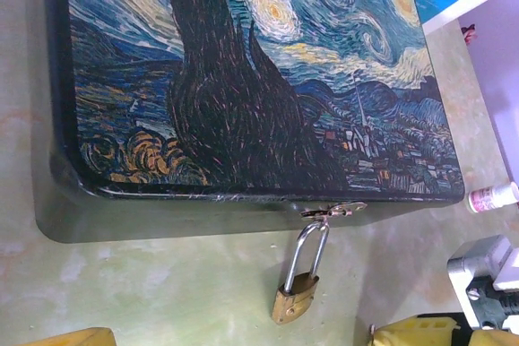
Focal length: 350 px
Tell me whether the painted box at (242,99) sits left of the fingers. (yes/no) Yes.
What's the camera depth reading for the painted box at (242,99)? 13.6cm.
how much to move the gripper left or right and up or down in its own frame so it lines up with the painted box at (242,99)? Left 2.0cm / up 4.5cm.
